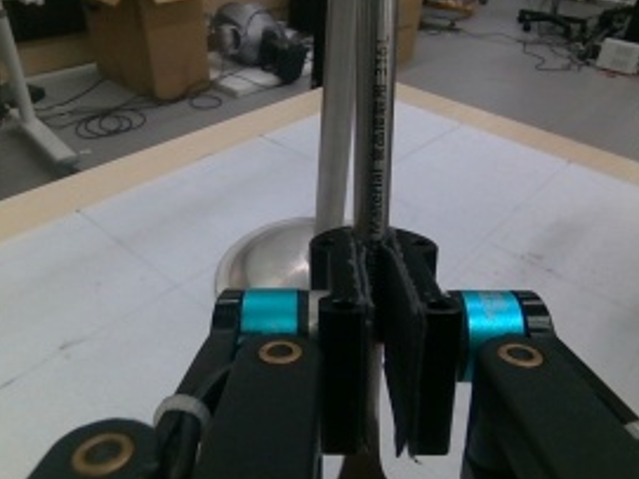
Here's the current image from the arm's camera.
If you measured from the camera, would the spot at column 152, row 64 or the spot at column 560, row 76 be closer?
the spot at column 152, row 64

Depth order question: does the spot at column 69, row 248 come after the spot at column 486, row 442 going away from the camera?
yep

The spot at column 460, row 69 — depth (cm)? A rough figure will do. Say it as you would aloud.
two hundred seventy-nine centimetres

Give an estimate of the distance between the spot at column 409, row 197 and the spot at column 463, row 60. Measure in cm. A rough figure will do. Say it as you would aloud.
two hundred seventy-six centimetres

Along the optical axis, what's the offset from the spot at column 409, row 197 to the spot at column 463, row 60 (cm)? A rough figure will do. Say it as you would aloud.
two hundred forty-seven centimetres

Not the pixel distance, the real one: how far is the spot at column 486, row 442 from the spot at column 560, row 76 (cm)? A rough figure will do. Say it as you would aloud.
three hundred fifteen centimetres

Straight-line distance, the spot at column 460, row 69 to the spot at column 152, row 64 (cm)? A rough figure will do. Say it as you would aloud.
one hundred sixty-three centimetres

